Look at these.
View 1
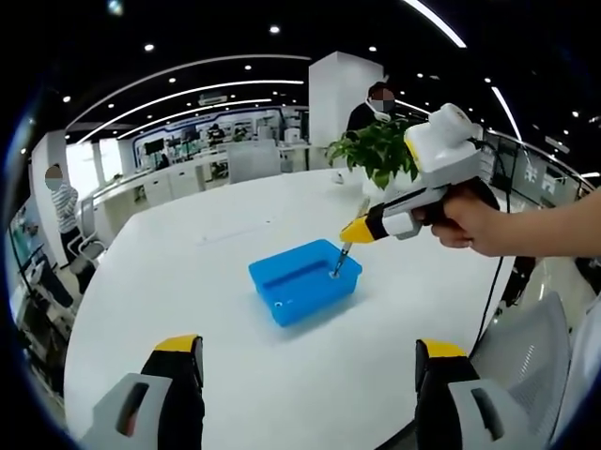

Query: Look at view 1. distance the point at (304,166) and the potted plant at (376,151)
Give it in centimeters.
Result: 325.6 centimetres.
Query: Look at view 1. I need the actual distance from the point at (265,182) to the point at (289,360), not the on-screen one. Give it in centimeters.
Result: 90.5 centimetres.
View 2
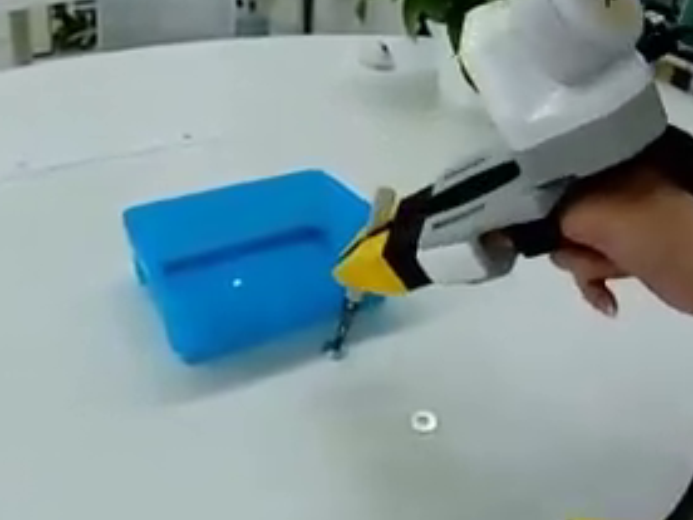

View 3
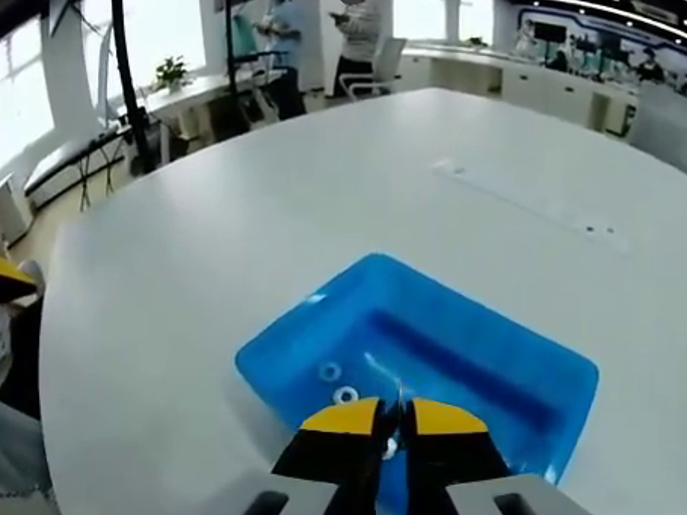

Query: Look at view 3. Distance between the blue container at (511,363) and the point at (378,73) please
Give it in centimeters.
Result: 217.2 centimetres.
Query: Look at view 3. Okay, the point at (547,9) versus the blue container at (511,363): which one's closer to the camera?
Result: The blue container at (511,363).
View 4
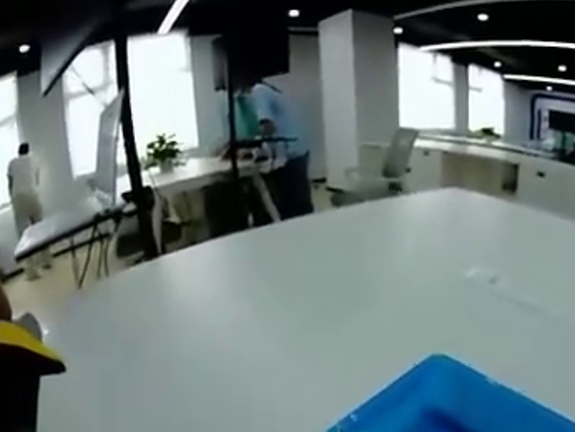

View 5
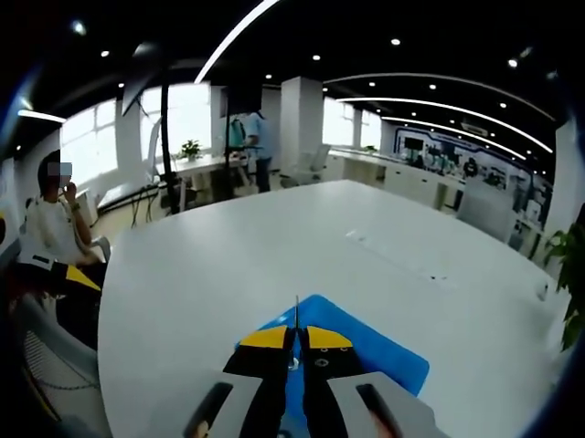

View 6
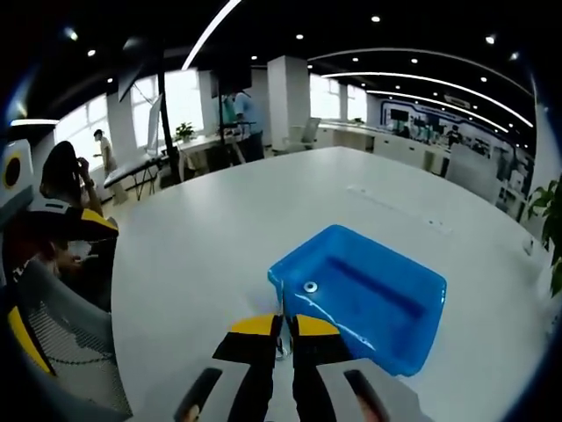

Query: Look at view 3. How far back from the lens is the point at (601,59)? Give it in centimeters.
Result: 259.2 centimetres.
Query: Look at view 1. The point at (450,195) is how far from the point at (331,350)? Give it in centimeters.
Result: 24.9 centimetres.
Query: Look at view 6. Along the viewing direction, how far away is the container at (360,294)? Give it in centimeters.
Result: 19.9 centimetres.
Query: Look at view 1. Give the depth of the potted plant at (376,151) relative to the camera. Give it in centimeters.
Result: 59.4 centimetres.
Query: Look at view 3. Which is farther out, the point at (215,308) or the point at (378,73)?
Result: The point at (378,73).
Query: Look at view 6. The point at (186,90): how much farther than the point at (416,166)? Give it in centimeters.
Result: 112.3 centimetres.
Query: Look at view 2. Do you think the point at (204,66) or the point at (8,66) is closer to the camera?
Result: The point at (204,66).
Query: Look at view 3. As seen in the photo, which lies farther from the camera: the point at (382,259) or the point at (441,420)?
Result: The point at (382,259).
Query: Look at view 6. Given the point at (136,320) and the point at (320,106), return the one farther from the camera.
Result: The point at (320,106).
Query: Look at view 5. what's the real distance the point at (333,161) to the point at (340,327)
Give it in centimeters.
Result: 286.7 centimetres.
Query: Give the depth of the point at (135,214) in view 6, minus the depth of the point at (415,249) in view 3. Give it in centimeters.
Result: 10.8 centimetres.
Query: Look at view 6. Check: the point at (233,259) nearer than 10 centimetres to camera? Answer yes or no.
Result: No.
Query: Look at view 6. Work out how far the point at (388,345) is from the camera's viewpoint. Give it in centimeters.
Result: 14.0 centimetres.
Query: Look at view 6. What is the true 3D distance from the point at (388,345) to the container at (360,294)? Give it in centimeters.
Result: 7.3 centimetres.
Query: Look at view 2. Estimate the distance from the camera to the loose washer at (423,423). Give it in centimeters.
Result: 29.3 centimetres.
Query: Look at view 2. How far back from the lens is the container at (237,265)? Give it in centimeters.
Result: 39.3 centimetres.
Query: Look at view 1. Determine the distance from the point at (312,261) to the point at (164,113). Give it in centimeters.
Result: 571.8 centimetres.
